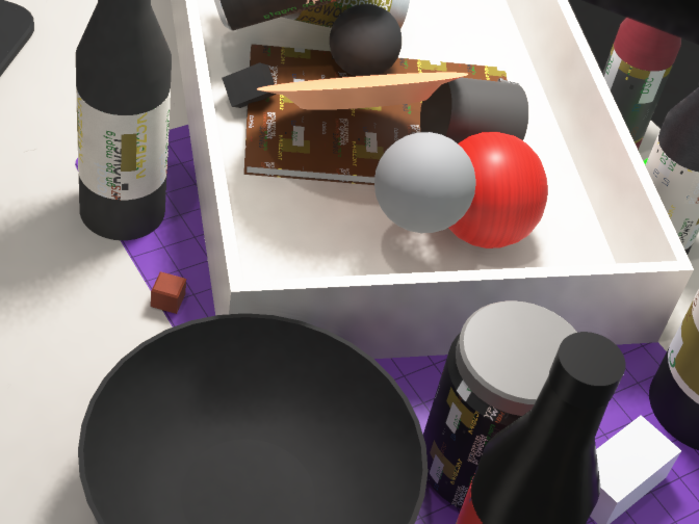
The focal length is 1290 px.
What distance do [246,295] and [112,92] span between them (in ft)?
0.494

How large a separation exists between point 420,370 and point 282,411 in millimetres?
103

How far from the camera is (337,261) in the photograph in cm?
89.9

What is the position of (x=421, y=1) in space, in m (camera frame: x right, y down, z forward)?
(0.062, -0.225, 1.117)

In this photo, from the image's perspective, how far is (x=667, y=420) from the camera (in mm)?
838

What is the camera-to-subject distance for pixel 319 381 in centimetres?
79.8

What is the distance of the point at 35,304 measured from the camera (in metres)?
0.842

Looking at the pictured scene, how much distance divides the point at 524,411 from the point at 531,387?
0.013 meters

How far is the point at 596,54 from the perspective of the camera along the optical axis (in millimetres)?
2444

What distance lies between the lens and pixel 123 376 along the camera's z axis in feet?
2.481

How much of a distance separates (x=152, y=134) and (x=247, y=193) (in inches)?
4.76

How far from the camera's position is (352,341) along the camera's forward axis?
0.831m

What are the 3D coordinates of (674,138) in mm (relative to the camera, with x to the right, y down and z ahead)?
(217, -82, 869)

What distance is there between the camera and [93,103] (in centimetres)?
80.3

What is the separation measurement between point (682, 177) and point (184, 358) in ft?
1.177

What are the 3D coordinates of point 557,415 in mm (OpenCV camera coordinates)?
(93, 69, 582)

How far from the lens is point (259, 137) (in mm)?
960
